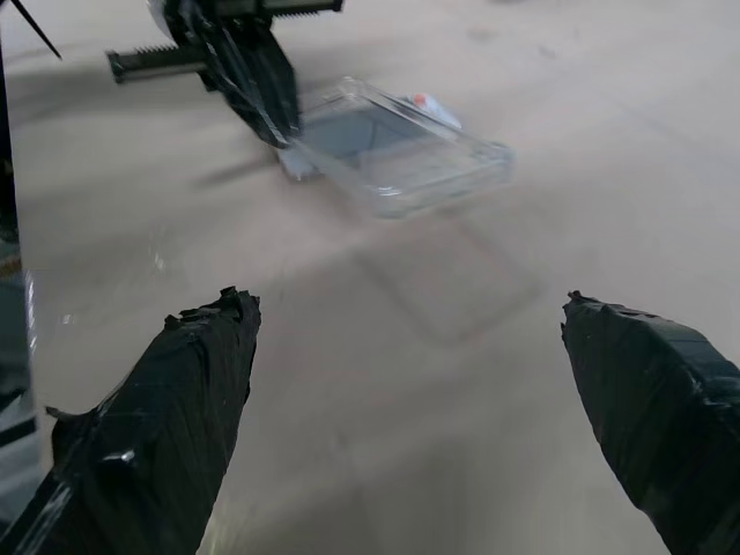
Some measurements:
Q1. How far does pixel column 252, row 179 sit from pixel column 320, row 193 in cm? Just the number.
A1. 4.4

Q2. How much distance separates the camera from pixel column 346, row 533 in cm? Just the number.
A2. 13.8

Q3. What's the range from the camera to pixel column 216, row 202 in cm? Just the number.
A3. 25.7

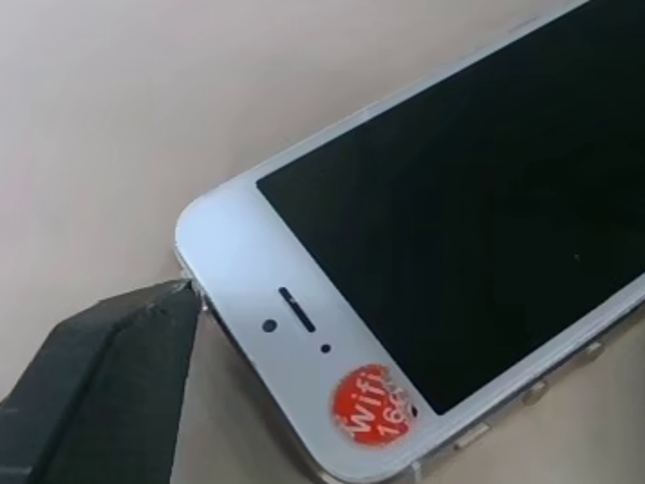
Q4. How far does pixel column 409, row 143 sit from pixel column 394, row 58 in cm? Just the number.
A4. 2.7

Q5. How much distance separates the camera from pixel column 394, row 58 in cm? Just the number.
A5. 13.9

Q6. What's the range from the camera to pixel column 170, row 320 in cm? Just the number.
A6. 9.0

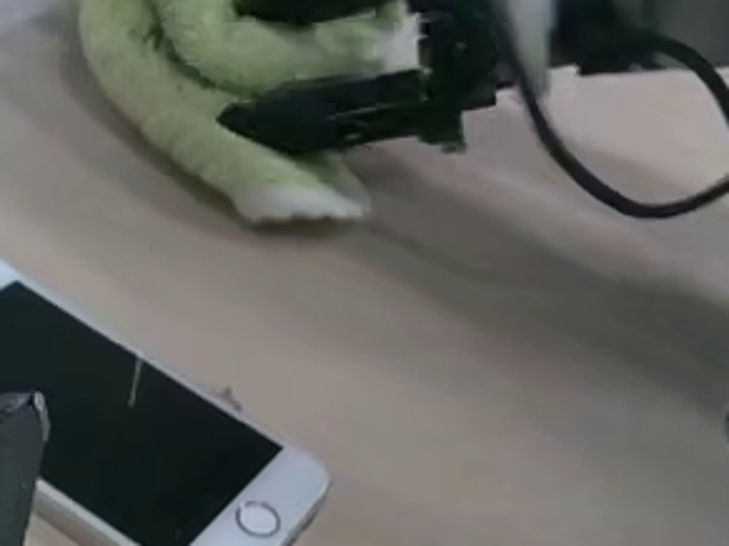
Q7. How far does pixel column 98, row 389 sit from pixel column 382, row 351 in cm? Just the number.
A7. 9.0

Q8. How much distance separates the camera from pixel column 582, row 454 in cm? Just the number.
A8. 28.3

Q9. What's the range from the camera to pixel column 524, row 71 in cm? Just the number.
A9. 33.6

